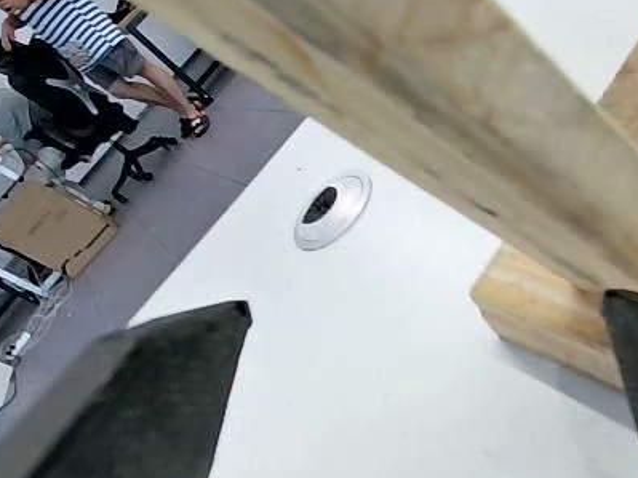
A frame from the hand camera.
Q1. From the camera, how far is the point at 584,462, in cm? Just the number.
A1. 12.7

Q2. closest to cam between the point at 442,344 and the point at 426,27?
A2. point at 426,27

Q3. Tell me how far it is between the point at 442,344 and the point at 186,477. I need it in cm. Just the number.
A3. 13.9

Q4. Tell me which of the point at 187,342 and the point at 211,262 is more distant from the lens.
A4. point at 211,262

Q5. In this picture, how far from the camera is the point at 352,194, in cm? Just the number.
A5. 31.7

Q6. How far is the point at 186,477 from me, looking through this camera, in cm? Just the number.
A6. 7.3

